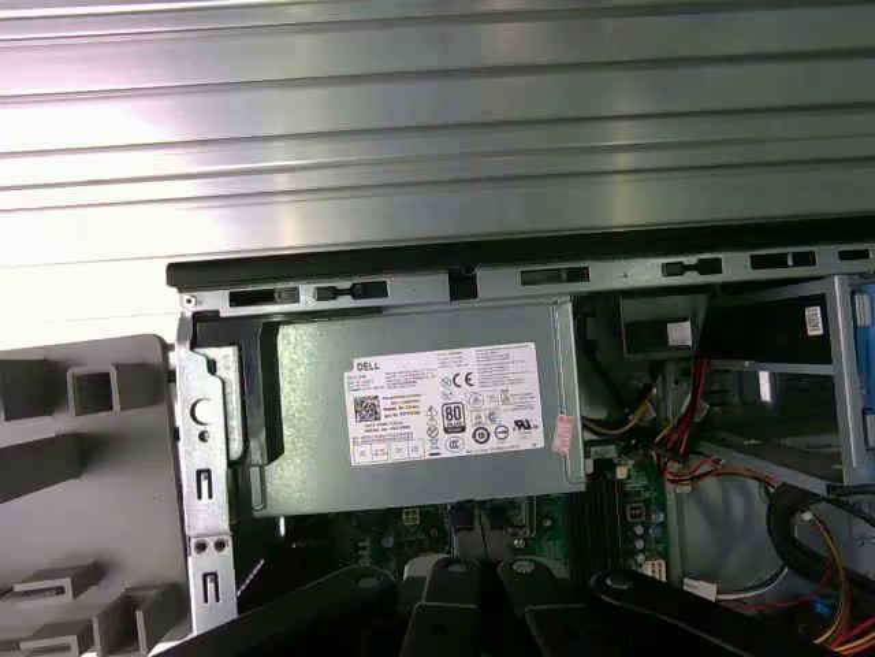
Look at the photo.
> What's the actual width across the white label located at 454,403?
4.2 centimeters
> camera to the white label located at 454,403 distance pls
21.5 centimeters
> The white label located at 454,403 length?
7.7 centimeters
